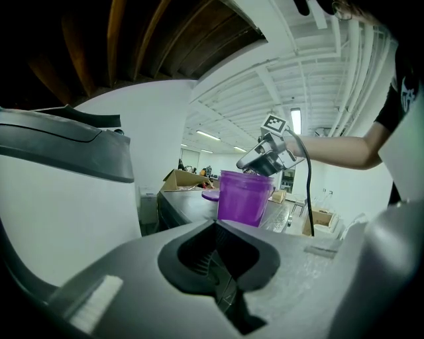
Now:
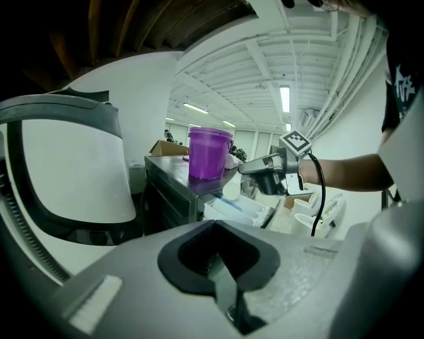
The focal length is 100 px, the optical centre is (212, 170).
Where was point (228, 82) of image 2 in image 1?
[240, 109]
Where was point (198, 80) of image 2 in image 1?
[211, 108]
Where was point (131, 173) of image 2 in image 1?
[142, 203]
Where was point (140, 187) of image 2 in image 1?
[152, 218]
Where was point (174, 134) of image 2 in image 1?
[186, 159]
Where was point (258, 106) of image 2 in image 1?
hidden
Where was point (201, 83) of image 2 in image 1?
[214, 111]
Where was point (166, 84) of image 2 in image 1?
[182, 112]
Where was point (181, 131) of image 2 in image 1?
[193, 156]
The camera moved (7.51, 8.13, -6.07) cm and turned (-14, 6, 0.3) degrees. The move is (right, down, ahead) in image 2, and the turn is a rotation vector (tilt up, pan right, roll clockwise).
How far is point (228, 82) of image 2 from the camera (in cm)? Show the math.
Match in image 1: (240, 109)
Lens distortion: too large to triangulate
Depth by eye ≈ 203.6 cm
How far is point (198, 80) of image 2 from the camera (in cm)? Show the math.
Match in image 1: (211, 108)
Lens distortion: too large to triangulate
Depth by eye ≈ 208.4 cm
